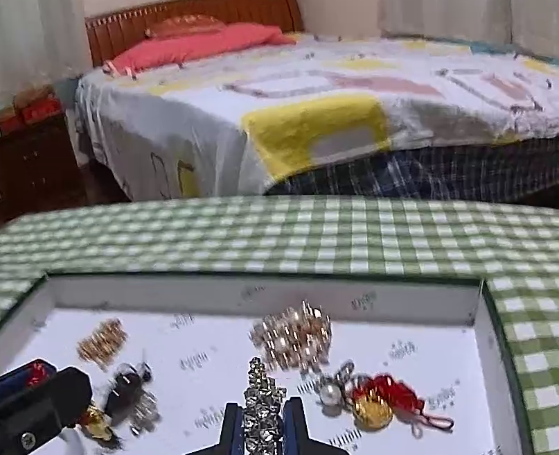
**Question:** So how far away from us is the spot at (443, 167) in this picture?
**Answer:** 0.692 m.

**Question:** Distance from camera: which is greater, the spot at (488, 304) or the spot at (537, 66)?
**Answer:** The spot at (537, 66).

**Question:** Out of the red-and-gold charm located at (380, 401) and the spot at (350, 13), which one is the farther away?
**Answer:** The spot at (350, 13).

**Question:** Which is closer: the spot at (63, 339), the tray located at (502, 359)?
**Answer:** The tray located at (502, 359).

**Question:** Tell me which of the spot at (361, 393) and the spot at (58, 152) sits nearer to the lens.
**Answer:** The spot at (361, 393).

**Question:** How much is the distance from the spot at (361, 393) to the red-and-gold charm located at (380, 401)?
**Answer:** 0.011 m.

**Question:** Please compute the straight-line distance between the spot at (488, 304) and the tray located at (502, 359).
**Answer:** 0.044 m.

